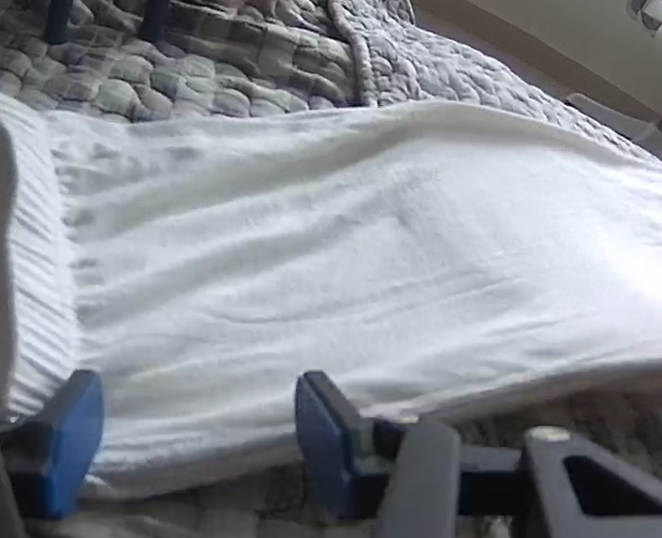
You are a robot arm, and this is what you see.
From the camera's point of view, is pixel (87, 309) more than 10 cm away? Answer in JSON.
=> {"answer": true}
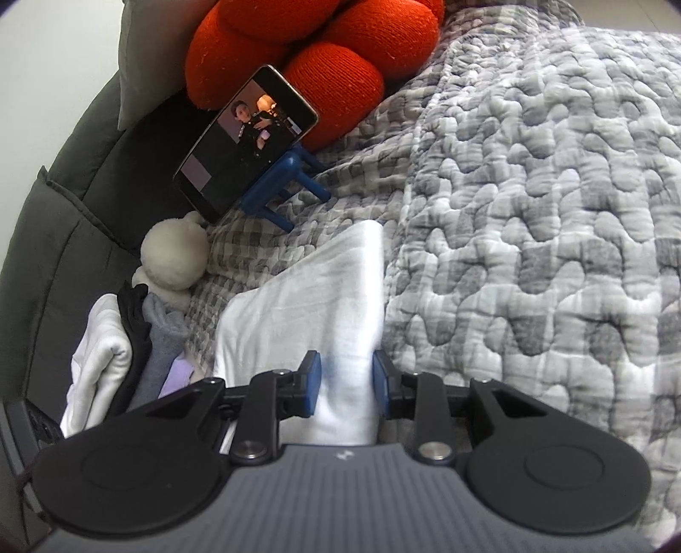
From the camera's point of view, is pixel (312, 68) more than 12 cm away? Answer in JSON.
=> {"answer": true}
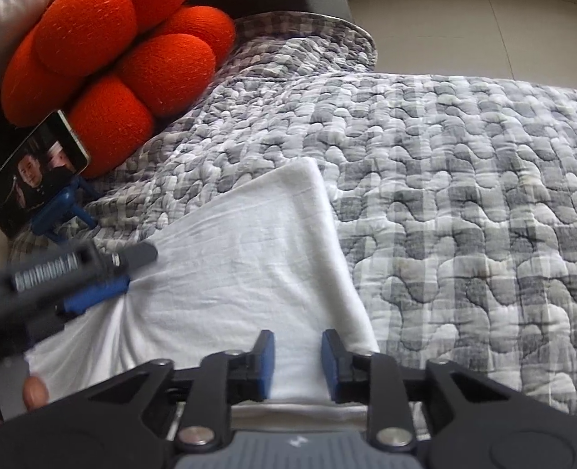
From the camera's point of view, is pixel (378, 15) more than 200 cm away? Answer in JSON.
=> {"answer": false}
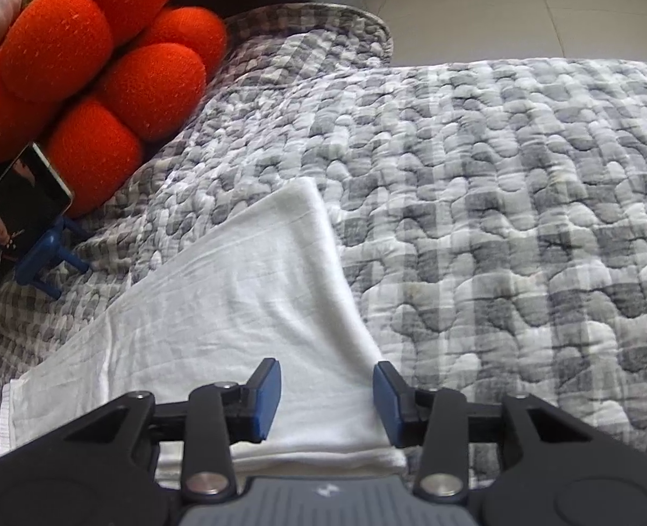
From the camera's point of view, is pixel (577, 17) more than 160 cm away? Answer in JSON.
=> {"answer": false}
